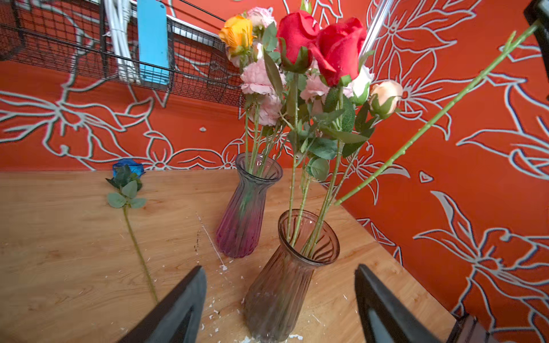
Which vertical line of a 3x3 composition grid lies farther from the green stem at pixel (145, 269): left or right?
=> Right
With x set to the purple vase at pixel (237, 235)'s center column, would img[:, :x] contain the green stem at pixel (145, 269)'s center?
=> Yes
